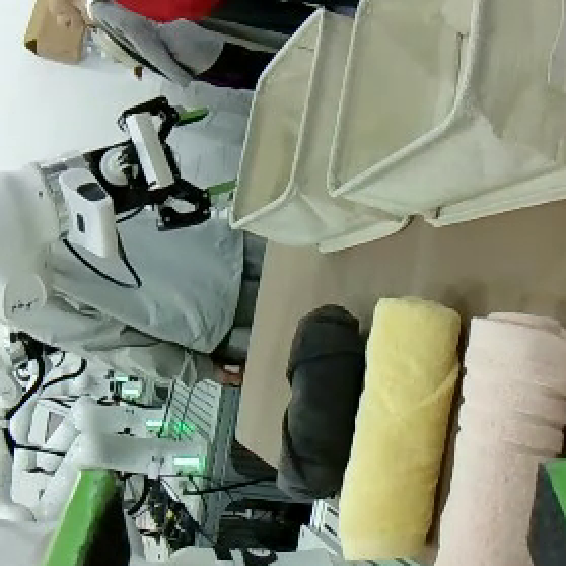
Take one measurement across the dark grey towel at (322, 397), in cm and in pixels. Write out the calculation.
Physical size ≈ 21.0 cm
Edges: (314, 498), (331, 306)
Size in the image = √((331 - 314)² + (498 - 306)²) = 193 px
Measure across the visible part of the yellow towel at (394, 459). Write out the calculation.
Physical size ≈ 21.8 cm
Edges: (377, 559), (422, 301)
Size in the image = √((422 - 377)² + (559 - 301)²) = 262 px
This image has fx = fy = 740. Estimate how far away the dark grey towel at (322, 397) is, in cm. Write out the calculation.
Distance from the camera = focal length · physical size / size in the image = 740 · 21.0 / 193 = 80.5 cm
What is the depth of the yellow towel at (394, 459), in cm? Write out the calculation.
Distance from the camera = focal length · physical size / size in the image = 740 · 21.8 / 262 = 61.6 cm
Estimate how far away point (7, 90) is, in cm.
456.8
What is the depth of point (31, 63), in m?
4.633
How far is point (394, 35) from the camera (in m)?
0.713
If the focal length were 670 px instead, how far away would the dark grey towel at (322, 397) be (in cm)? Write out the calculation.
Distance from the camera = focal length · physical size / size in the image = 670 · 21.0 / 193 = 72.9 cm
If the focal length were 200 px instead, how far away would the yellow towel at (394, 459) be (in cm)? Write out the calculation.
Distance from the camera = focal length · physical size / size in the image = 200 · 21.8 / 262 = 16.6 cm
